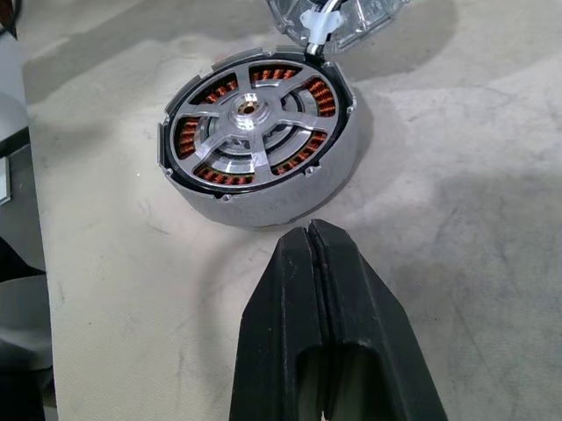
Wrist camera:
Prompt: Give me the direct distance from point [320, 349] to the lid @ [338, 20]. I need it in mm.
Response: 138 mm

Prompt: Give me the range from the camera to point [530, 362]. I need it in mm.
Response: 117 mm

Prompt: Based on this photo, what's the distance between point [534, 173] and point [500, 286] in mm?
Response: 56 mm

